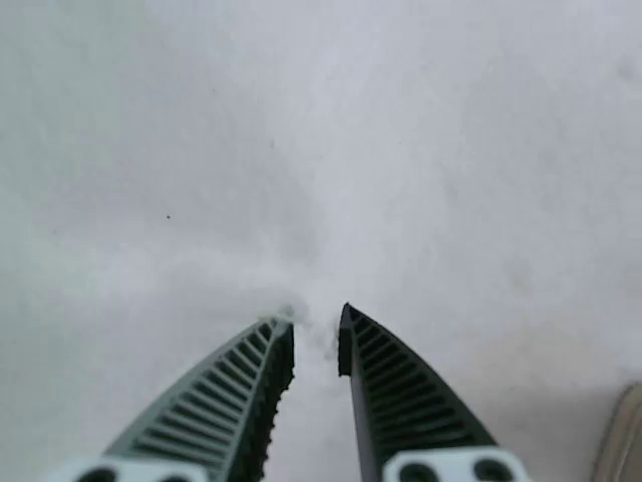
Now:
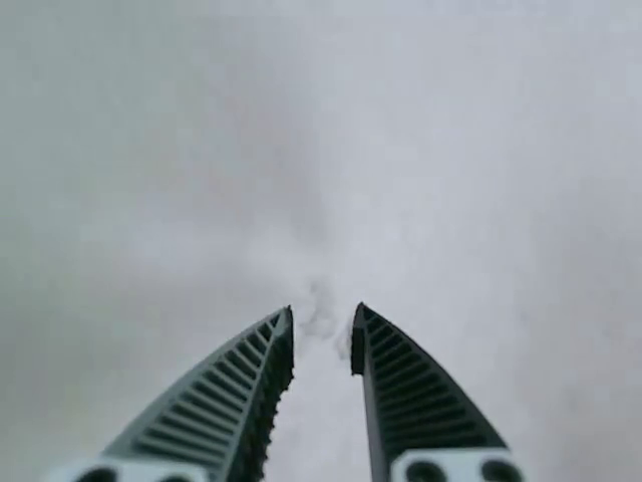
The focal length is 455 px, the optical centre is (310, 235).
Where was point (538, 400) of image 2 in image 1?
[503, 293]
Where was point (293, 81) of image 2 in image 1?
out of view
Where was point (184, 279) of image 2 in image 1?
[101, 189]
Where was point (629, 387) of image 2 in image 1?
[604, 270]
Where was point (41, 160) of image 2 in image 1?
out of view
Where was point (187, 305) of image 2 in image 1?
[109, 218]
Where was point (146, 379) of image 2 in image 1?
[79, 305]
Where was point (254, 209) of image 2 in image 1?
[164, 101]
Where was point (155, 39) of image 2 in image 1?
out of view
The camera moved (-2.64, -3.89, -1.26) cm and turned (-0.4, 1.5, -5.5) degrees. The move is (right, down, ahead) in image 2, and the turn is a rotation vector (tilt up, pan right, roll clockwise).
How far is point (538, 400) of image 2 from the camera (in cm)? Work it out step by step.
Match in image 1: (503, 293)
Lens distortion: small
With the camera's turn undone = (503, 293) rotated by (0.4, -1.5, 5.5) degrees = (483, 307)
Parallax in y = 307 - 400 = -93 px
Pixels from centre = 307 - 235 = 72 px
Depth = (focal length * move down - pixels from centre * move ahead) / parallax = (455 * (-3.89) - 72 * (-1.26)) / (-93) = (-1769.95 - (-90.72)) / (-93) = -1679.23 / (-93) = 18.1 cm
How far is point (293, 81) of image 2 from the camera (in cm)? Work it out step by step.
Match in image 1: out of view, so can't triangulate
Depth by eye ~ 14.3 cm
